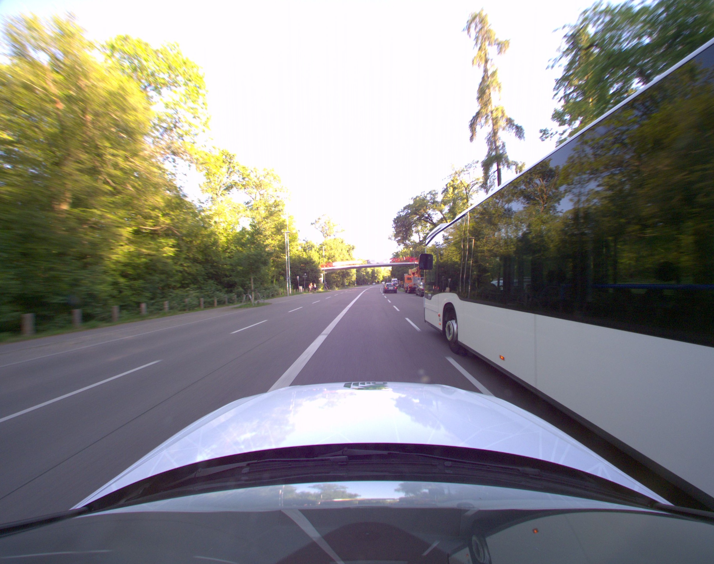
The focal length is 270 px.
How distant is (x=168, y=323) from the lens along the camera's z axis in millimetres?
11349

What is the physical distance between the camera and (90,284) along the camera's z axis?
11.6 m

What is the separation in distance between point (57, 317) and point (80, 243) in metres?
3.33

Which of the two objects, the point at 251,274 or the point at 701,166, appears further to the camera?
the point at 251,274

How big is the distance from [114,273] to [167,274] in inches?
110

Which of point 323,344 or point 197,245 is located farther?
point 197,245

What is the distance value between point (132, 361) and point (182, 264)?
739 inches

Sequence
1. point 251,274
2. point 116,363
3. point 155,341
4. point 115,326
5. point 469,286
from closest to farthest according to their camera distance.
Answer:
point 469,286
point 116,363
point 155,341
point 115,326
point 251,274

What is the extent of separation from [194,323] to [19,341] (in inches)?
197

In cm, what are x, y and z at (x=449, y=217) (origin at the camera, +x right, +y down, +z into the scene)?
(207, -145, 629)

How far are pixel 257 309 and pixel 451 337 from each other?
1340cm

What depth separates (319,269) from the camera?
5801 cm

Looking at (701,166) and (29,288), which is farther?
(29,288)

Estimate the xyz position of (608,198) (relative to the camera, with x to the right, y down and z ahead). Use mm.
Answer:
(3510, -1155, 3800)

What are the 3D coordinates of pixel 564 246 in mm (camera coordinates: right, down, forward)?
(4372, -727, 5763)

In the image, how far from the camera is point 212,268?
970 inches

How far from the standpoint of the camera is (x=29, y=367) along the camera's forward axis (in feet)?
17.3

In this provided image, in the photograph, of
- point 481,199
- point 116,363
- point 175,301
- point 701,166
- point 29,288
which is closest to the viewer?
point 701,166

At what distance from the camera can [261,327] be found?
30.5ft

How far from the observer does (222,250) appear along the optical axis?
26.0 meters

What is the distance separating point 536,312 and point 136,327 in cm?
1358

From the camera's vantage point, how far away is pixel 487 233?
19.9ft

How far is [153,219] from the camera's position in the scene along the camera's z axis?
1659 centimetres
